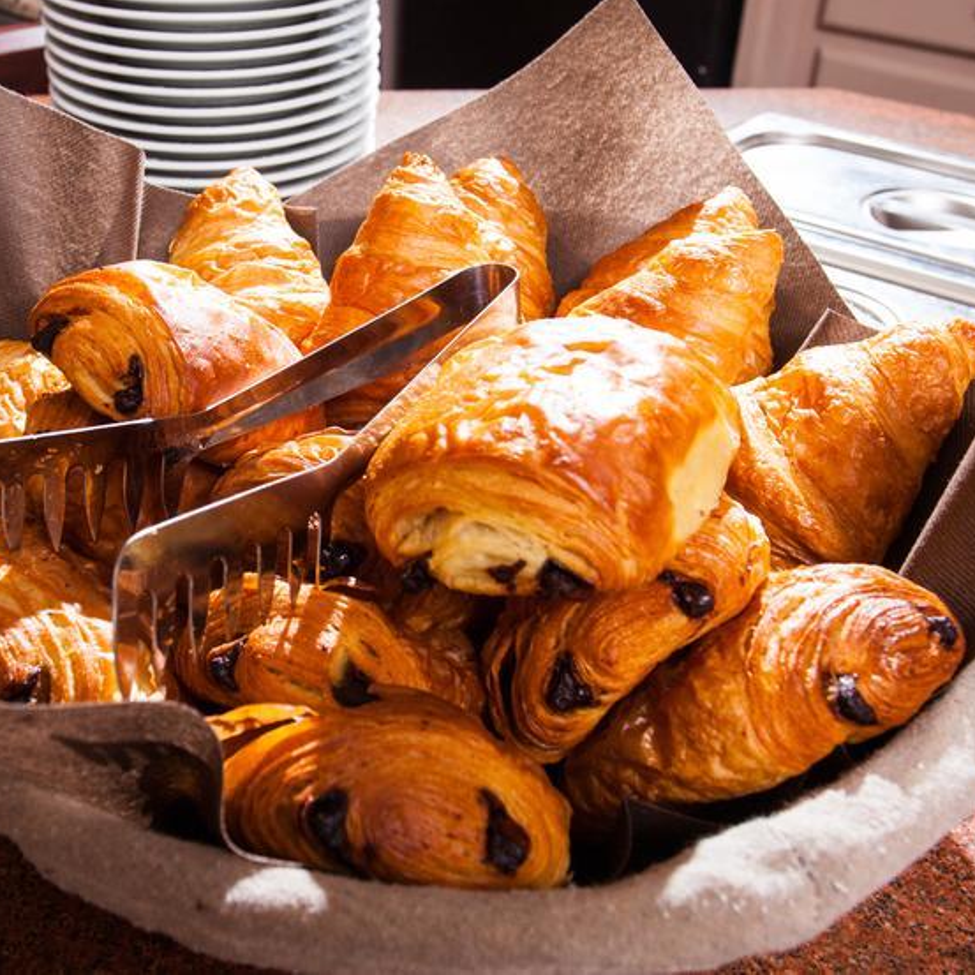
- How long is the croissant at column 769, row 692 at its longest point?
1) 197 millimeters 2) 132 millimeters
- 2
